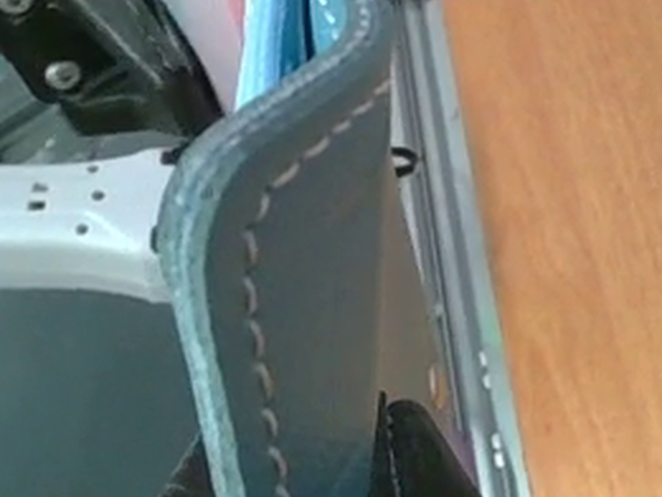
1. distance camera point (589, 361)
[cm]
around 48.7 cm
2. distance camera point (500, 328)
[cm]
around 52.8 cm
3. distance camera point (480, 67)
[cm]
around 61.0 cm
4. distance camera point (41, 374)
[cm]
around 75.4 cm
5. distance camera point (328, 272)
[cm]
around 6.7 cm
